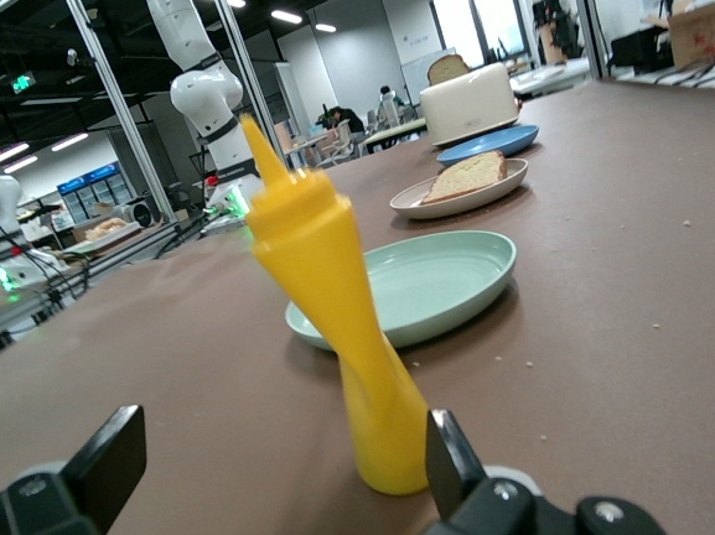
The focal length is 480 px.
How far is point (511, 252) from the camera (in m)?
0.377
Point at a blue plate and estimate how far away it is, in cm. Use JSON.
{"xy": [509, 144], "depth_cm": 84.8}
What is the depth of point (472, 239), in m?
0.446
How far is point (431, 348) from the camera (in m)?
0.326
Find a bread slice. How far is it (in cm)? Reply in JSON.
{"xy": [480, 171], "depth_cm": 68.6}
